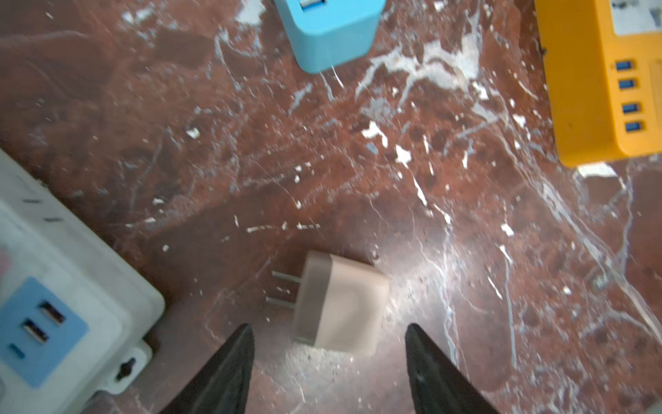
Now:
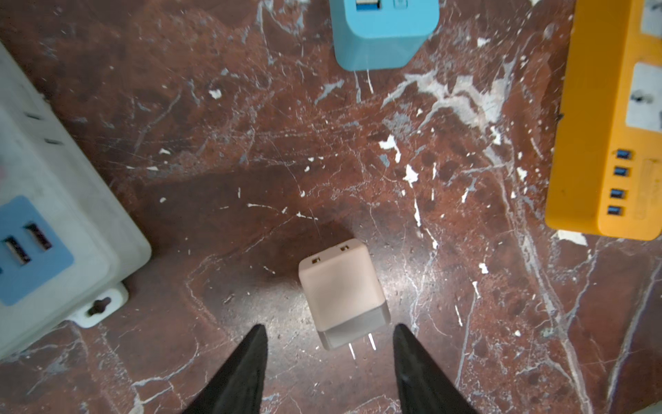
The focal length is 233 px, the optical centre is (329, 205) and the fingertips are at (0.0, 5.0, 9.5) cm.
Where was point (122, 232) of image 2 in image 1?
[131, 289]
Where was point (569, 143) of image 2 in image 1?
[561, 74]
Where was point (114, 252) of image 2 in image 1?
[124, 309]
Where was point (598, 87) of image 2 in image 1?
[575, 8]
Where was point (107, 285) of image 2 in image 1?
[127, 345]
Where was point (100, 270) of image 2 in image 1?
[114, 331]
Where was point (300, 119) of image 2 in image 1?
[278, 133]
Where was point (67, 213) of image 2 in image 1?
[74, 283]
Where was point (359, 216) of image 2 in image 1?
[360, 211]
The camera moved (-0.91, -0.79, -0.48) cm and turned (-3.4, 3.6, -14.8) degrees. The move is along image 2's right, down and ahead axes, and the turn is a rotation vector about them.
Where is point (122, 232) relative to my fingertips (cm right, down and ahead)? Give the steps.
In image 1: (131, 289)
Lens distortion: small
Corrected for the turn = (131, 289) rotated by (3.4, -3.6, 14.8) degrees = (93, 221)
Parallax in x = 93 - 122 = -29 px
Pixels from centre = 93 - 329 = -236 px
Depth = (focal length · move right - pixels from centre · move ahead) / parallax = (233 · (-0.91) - (-236) · (-0.48)) / (-29) = (-212.03 - 113.28) / (-29) = -325.31 / (-29) = 11.2 cm
Right of the camera = (x - centre x) · depth / focal length = (122 - 329) · 11.2 / 233 = -10.0 cm
Down from the camera = (y - centre y) · depth / focal length = (232 - 205) · 11.2 / 233 = 1.3 cm
Offset = (right, down, depth) - fingertips = (-10.0, 1.3, 11.2) - (0.0, 5.0, 9.5) = (-10.0, -3.7, 1.7) cm
Between the fingers? no
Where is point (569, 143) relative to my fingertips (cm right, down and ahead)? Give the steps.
In image 1: (561, 74)
Lens distortion: small, but non-square pixels can throw off triangulation
Estimated depth ≈ 15.6 cm
Right of the camera ≈ 16.1 cm
Down from the camera ≈ -3.9 cm
Offset = (right, down, depth) - fingertips = (16.1, -3.9, 15.6) - (0.0, 5.0, 9.5) = (16.1, -8.9, 6.1) cm
Between the fingers? no
